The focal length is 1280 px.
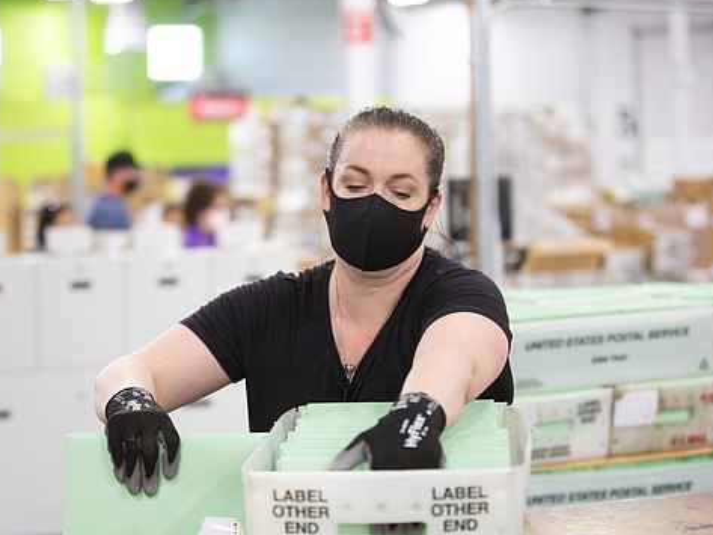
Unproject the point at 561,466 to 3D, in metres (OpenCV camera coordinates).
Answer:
(0.55, 0.54, 3.43)

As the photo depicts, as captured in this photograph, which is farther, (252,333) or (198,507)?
(252,333)

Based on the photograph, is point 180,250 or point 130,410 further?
point 180,250

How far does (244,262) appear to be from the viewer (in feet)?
22.2

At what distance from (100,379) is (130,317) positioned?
14.1 feet

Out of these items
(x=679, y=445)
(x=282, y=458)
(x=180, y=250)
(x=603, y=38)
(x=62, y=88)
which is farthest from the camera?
(x=603, y=38)

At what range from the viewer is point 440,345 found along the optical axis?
2111 millimetres

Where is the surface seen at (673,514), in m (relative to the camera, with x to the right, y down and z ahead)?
(0.57, 0.45, 2.30)

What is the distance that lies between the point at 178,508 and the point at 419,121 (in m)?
0.85

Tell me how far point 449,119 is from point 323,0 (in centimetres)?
1226

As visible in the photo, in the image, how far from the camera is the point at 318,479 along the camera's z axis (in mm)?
1670

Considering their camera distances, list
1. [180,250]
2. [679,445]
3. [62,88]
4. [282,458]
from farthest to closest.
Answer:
[62,88] → [180,250] → [679,445] → [282,458]

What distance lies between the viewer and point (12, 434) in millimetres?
6255

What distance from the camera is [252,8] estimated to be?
23732 mm

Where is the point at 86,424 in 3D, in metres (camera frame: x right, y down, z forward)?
(-1.35, 0.78, 6.36)

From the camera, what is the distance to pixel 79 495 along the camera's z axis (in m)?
2.08

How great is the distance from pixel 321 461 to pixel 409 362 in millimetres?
601

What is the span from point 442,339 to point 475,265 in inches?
119

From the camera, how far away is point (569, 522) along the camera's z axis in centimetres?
228

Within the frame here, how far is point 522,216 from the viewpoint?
36.8ft

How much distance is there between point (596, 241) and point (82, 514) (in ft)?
32.3

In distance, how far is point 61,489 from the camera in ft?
20.9

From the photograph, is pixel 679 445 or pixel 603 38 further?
pixel 603 38
